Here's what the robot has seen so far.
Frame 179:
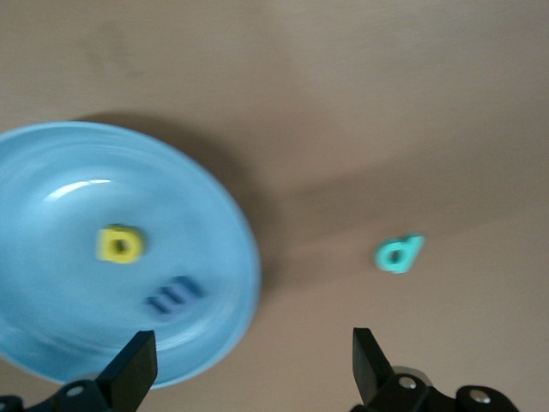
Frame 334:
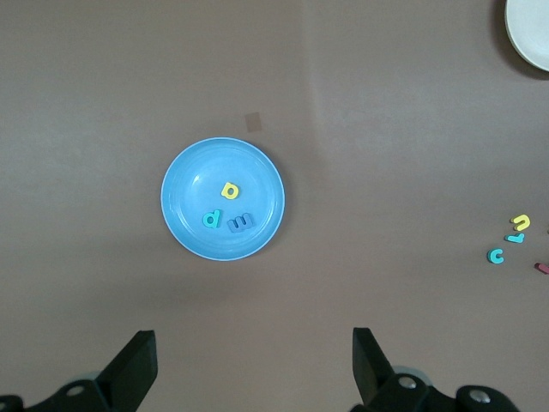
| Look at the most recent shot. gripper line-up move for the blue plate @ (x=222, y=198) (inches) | 3.2 to the left, then 1.8 up |
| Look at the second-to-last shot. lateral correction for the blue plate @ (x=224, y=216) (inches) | 0.9 to the left |
